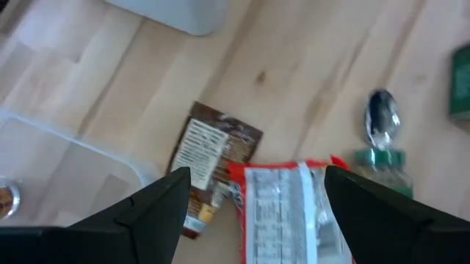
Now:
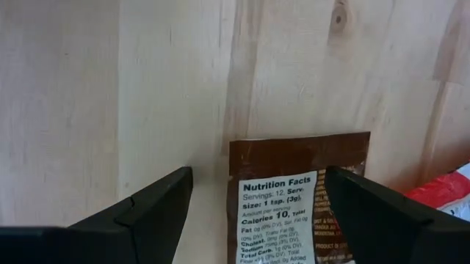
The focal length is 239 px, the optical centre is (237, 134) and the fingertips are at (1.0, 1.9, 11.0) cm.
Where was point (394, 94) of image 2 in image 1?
[280, 120]
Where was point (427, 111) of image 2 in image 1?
[296, 135]
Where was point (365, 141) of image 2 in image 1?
[260, 136]
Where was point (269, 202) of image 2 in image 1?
[200, 135]
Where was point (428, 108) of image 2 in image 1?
[297, 134]
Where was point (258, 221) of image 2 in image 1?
[193, 142]
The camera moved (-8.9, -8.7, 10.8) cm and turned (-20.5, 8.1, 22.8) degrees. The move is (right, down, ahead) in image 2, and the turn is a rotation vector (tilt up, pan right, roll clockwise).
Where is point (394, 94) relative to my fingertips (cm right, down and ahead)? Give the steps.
Same point in image 1: (280, 120)
Lens distortion: small
Without the rotation = (280, 120) rotated by (20.5, -8.1, -22.8) degrees = (221, 21)
Disparity in x = 221 - 394 = -173 px
Pixels from centre = 221 - 237 = -16 px
Depth = (focal length * move right - pixels from centre * move ahead) / disparity = (239 * (-8.9) - (-16) * 10.8) / (-173) = (-2127.1 - (-172.8)) / (-173) = -1954.3 / (-173) = 11.3 cm
Right of the camera ≈ 7.6 cm
Down from the camera ≈ -1.9 cm
From the fingertips = (right, down, depth) - fingertips = (7.6, -1.9, 11.3) - (1.0, 1.9, 11.0) = (6.6, -3.8, 0.3) cm
Would closing now pinch that exact spot? no
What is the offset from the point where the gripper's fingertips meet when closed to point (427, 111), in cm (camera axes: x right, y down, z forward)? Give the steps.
Same point in image 1: (296, 135)
Lens distortion: small
Without the rotation = (296, 135) rotated by (20.5, -8.1, -22.8) degrees = (243, 31)
Disparity in x = 243 - 427 = -184 px
Pixels from centre = 243 - 237 = 6 px
Depth = (focal length * move right - pixels from centre * move ahead) / disparity = (239 * (-8.9) - 6 * 10.8) / (-184) = (-2127.1 - 64.8) / (-184) = -2191.9 / (-184) = 11.9 cm
Right of the camera ≈ 9.6 cm
Down from the camera ≈ -1.2 cm
From the fingertips = (right, down, depth) - fingertips = (9.6, -1.2, 11.9) - (1.0, 1.9, 11.0) = (8.6, -3.1, 0.9) cm
Would closing now pinch that exact spot? no
